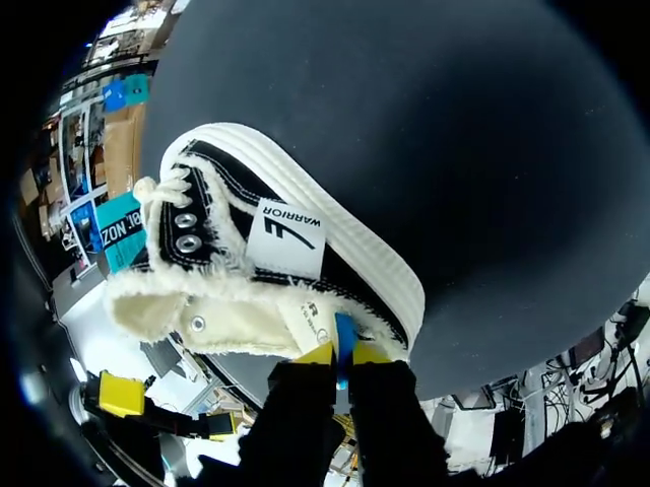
straight-line distance point (218, 137) to the insole at (344, 357):
15 cm.
lens-to-point (346, 330) distance:
9 cm.
distant one of the insole at (344, 357), point (243, 91):
Point (243, 91).
